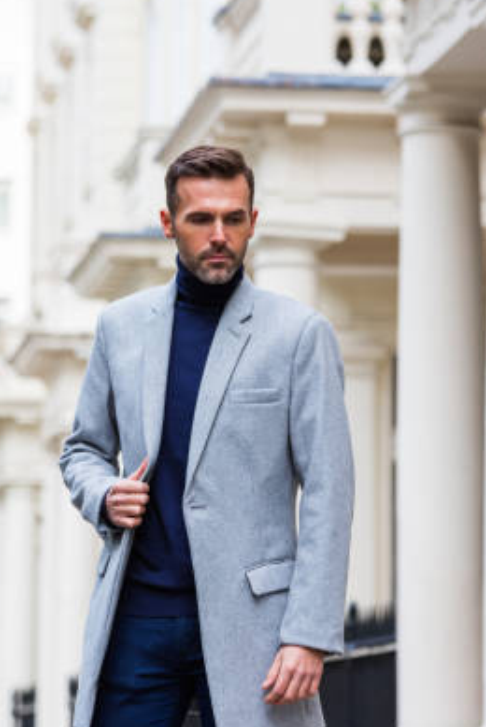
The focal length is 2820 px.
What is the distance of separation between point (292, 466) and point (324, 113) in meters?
11.7

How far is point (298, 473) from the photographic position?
243 inches

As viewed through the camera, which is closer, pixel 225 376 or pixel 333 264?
pixel 225 376

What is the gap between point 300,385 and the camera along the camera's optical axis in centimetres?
609

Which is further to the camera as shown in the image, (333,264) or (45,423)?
(45,423)

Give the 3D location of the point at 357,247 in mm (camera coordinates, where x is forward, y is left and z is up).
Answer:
(19732, -803, 810)

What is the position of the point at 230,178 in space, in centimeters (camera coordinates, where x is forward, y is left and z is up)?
(603, 3, 40)

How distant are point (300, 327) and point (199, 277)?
25cm

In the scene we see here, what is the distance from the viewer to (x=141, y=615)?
6.05m

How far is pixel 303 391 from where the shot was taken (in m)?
6.09

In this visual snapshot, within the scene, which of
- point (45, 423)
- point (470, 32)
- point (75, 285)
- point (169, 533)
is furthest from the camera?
point (45, 423)

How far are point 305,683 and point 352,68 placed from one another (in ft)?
41.5

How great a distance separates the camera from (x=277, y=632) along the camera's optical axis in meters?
6.01

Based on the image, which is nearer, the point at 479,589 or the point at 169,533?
the point at 169,533

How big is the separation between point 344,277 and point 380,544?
2388mm

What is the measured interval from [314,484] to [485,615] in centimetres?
610

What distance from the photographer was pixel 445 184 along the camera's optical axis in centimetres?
1351

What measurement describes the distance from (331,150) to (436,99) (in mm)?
4583

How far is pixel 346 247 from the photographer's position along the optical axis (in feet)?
64.8

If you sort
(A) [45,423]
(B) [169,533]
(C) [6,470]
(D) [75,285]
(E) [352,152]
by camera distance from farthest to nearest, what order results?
(C) [6,470]
(A) [45,423]
(D) [75,285]
(E) [352,152]
(B) [169,533]

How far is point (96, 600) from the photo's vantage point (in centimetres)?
611

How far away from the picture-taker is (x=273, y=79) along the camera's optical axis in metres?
17.5

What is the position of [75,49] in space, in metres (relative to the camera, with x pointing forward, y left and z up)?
(31.18, 1.85, 3.47)
